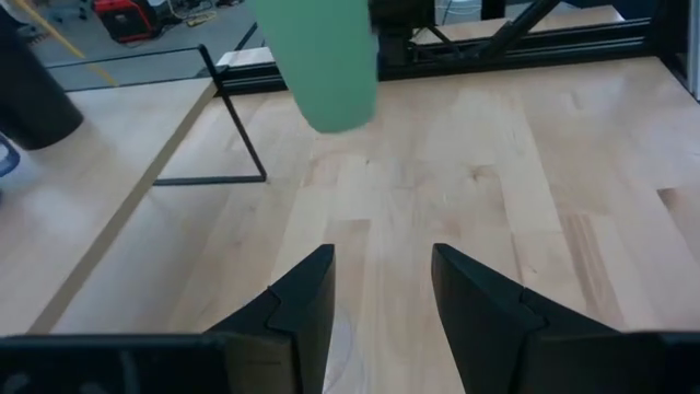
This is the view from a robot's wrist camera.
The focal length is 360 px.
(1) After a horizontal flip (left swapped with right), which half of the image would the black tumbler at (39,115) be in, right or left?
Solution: right
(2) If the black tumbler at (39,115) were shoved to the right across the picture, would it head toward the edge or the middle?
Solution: the middle
